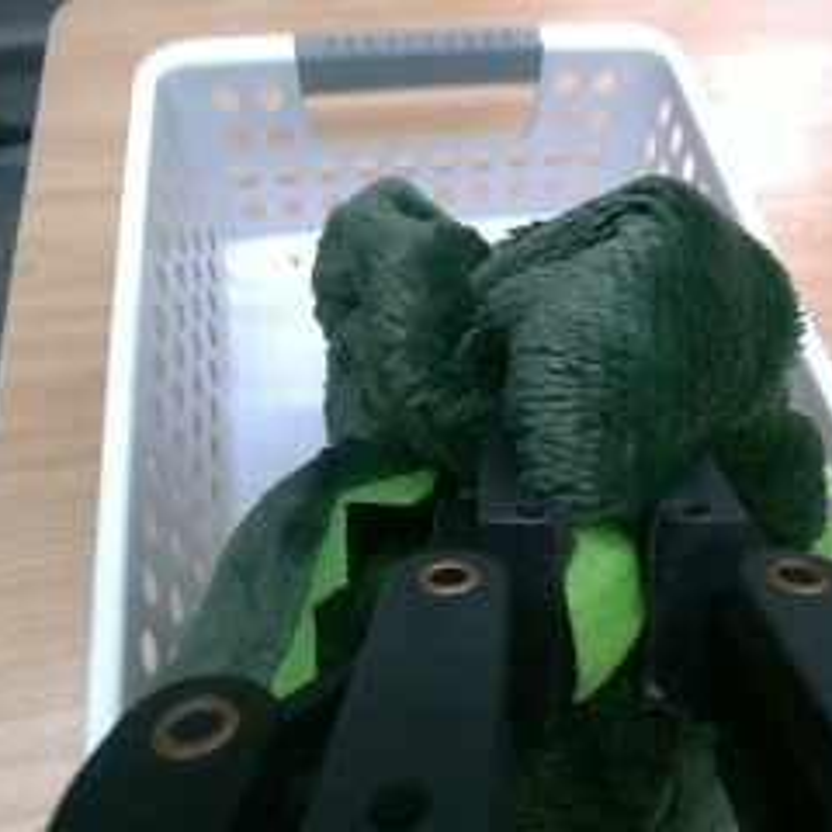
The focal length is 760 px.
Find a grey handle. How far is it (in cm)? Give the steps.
Pixel: (417, 57)
Edges: (300, 66), (542, 58)
Size in the image = sqrt((542 - 300)**2 + (66 - 58)**2) = 242 px
Real size ~ 7.8 cm
Distance from the camera = focal length * real size / size in the image = 760 * 7.8 / 242 = 24.5 cm
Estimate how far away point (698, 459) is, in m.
0.094
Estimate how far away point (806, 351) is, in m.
0.192
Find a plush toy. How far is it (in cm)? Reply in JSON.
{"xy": [601, 365], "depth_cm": 8.8}
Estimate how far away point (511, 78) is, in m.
0.251
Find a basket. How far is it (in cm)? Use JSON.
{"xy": [175, 313], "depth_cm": 21.0}
